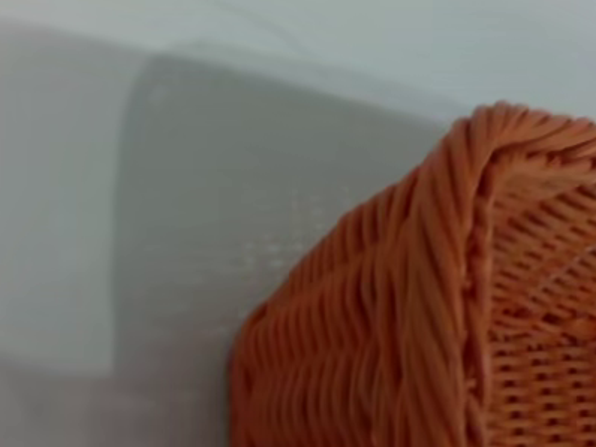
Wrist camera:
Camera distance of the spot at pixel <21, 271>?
0.237 metres

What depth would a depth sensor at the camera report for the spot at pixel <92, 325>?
0.246 metres

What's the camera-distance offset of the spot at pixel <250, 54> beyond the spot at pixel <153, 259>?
0.040 metres

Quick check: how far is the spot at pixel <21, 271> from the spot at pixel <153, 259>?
0.041 metres

